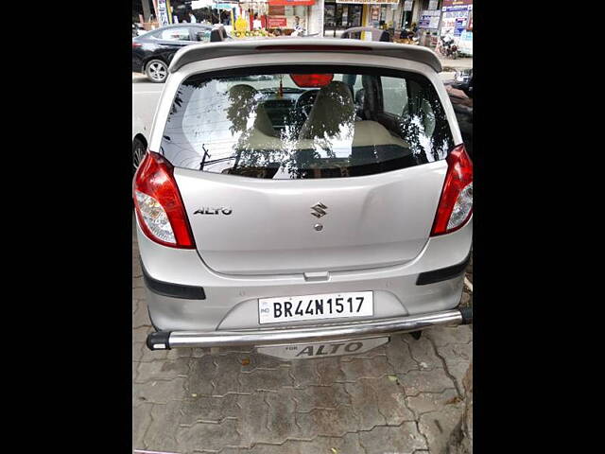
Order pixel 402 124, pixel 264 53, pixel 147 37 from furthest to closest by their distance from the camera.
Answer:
pixel 147 37 → pixel 402 124 → pixel 264 53

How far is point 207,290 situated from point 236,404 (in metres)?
0.80

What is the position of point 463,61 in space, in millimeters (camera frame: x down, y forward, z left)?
(-2550, 5922, -2491)

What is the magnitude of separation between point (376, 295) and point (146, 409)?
4.57ft

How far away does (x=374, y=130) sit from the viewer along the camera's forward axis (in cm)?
190

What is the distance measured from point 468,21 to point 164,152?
30.7 feet

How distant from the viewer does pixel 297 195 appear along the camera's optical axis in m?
1.63

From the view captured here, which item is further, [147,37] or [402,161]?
[147,37]

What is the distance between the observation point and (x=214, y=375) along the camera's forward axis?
2.27 meters

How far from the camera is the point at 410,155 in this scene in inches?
71.6

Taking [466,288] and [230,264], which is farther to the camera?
[466,288]

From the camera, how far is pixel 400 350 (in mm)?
2477

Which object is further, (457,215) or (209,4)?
(209,4)

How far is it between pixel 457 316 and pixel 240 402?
4.05 ft

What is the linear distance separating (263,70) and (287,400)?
1.71 meters

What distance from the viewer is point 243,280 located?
5.60 feet

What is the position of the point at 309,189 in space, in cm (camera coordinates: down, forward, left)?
(-16, 164, -3)

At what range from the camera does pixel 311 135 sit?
1.82m

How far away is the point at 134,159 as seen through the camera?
14.8 ft

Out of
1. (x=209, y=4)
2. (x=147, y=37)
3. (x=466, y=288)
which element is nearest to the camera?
(x=466, y=288)

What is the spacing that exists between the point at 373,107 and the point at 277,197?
1.16m

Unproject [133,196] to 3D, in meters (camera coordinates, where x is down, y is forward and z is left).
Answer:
(-0.14, 1.74, 0.77)

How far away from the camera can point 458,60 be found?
274 inches
